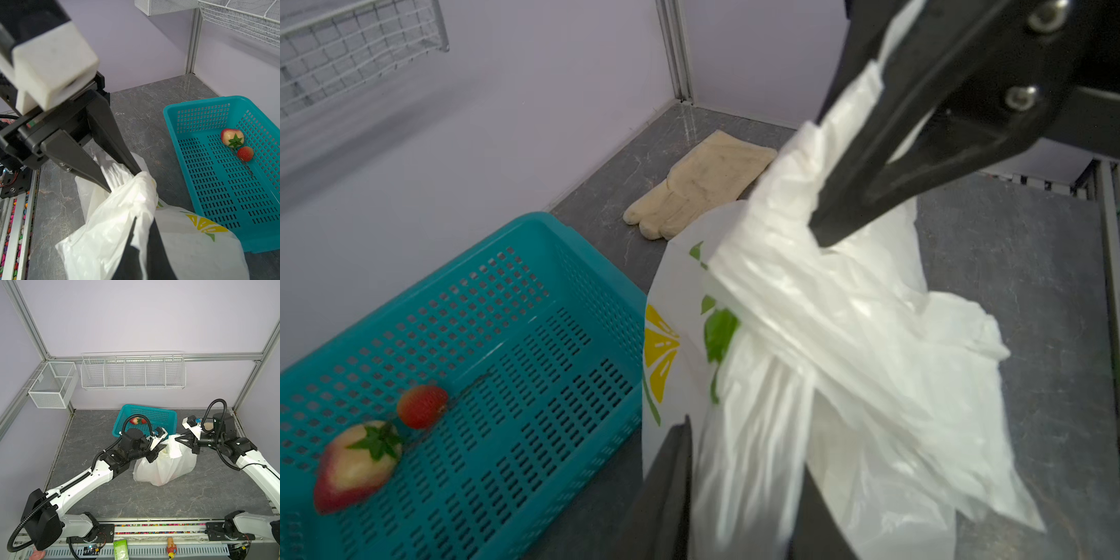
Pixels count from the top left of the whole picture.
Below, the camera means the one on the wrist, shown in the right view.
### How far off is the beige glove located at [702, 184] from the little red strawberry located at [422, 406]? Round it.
The distance is about 16 in.

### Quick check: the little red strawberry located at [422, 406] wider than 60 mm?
nope

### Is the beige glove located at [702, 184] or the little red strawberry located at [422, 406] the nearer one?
I'd say the little red strawberry.

